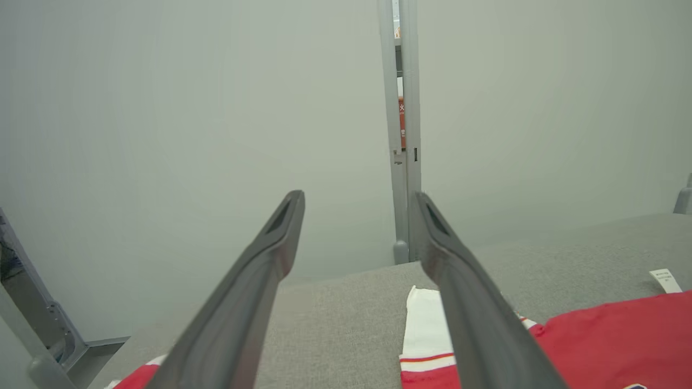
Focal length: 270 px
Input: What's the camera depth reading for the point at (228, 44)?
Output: 53.9 centimetres
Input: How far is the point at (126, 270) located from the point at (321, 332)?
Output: 65.7 centimetres
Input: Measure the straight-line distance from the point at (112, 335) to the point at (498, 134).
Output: 123.2 centimetres
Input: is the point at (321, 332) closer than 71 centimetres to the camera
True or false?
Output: true
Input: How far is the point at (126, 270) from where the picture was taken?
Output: 67.6 centimetres
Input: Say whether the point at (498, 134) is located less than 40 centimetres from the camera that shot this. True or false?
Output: false
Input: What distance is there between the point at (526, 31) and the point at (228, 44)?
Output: 67.1 centimetres
